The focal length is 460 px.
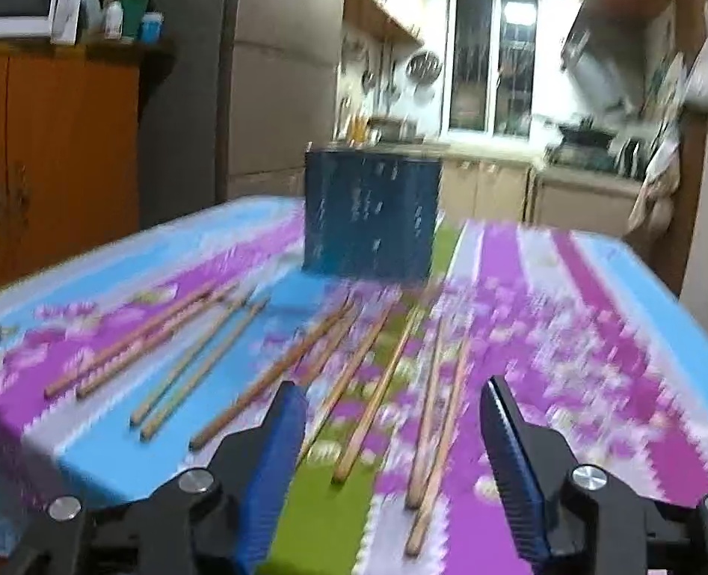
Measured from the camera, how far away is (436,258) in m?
0.602

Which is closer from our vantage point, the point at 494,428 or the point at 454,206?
the point at 494,428

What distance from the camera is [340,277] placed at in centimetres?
51.1

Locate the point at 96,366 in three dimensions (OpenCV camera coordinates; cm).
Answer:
(-19.7, 6.0, 30.7)

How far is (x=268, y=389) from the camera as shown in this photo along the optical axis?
29.7 cm

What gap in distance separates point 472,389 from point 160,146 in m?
1.166

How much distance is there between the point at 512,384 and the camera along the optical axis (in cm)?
30.9

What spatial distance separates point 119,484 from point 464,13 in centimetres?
405.9

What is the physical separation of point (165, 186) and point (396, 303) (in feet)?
3.229

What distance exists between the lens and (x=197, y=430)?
25.1 cm

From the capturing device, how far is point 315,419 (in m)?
0.269

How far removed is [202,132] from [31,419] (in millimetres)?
1006

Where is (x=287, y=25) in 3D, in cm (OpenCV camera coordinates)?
(-20.4, -74.5, 114.9)

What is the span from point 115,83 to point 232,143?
359 millimetres

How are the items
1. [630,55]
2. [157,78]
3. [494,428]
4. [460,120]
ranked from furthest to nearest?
[460,120] → [630,55] → [157,78] → [494,428]

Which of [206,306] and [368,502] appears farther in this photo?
[206,306]

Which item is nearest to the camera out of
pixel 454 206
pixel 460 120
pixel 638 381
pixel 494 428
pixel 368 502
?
pixel 494 428

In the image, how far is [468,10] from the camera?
327.7 centimetres

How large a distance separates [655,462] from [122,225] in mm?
1224

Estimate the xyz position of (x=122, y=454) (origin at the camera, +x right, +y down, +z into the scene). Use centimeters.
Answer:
(-13.2, 9.3, 22.4)

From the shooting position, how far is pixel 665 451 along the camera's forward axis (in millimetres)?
224

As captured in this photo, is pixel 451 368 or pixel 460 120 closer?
pixel 451 368

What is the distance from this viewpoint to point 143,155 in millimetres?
1203
